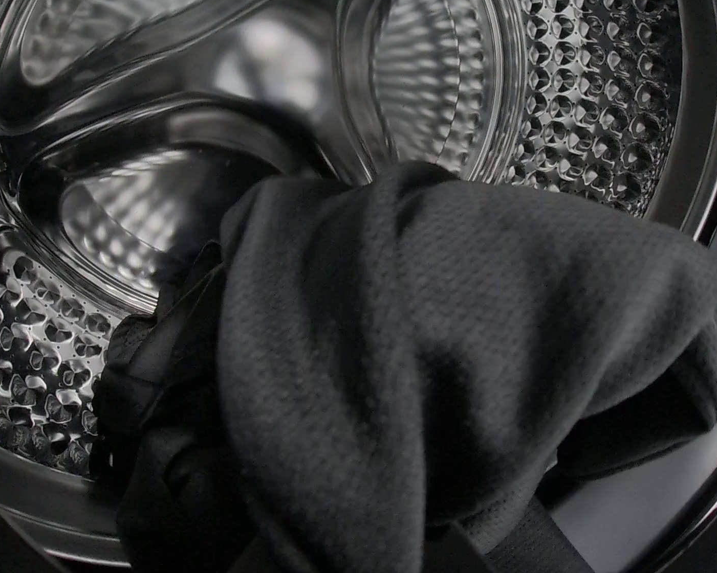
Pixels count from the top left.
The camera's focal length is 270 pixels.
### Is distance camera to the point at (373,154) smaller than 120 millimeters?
no

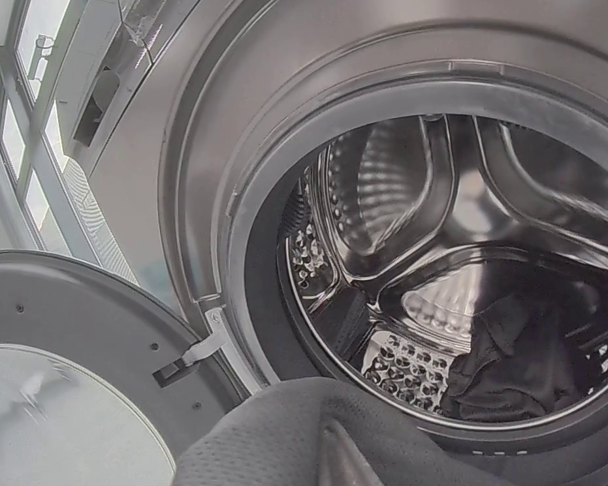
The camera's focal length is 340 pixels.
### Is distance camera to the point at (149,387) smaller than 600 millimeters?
yes

